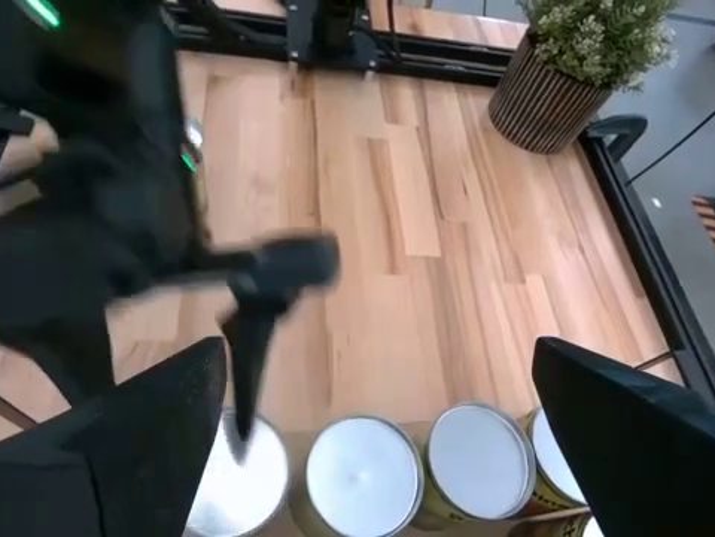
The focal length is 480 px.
depth check: the point at (563, 500) vs the point at (85, 272), which is farther
A) the point at (563, 500) B) the point at (85, 272)
A
Depth of the point at (395, 403) from the viewer?
A) 80.8cm B) 147.5cm C) 44.2cm
C
Camera-to-point at (364, 506) range?
A) 26.2cm B) 44.7cm C) 129.8cm D) 76.2cm
A
How far off is the point at (426, 357) from whoever took this picture?
A) 28.8cm B) 10.6cm C) 17.5cm D) 47.4cm
D
Depth to the point at (63, 273), please.
A) 15.6cm B) 25.5cm
A
Estimate the distance that separates the point at (426, 357) and the point at (563, 500).
A) 41.4cm B) 9.4cm C) 19.7cm D) 87.1cm
C
